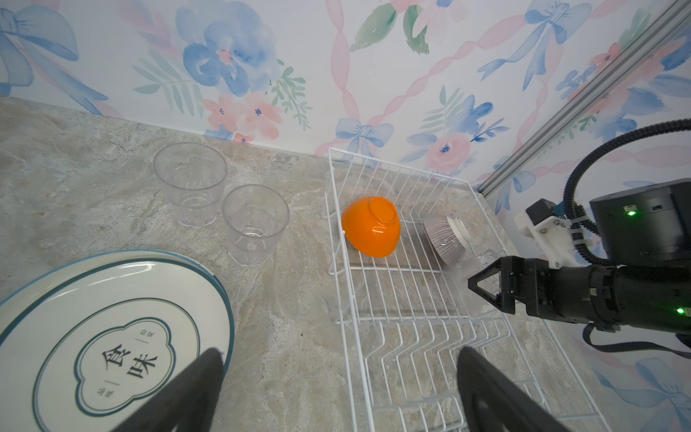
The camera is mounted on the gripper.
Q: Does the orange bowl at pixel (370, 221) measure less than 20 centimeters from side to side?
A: Yes.
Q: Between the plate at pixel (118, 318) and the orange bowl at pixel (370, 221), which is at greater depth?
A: The orange bowl.
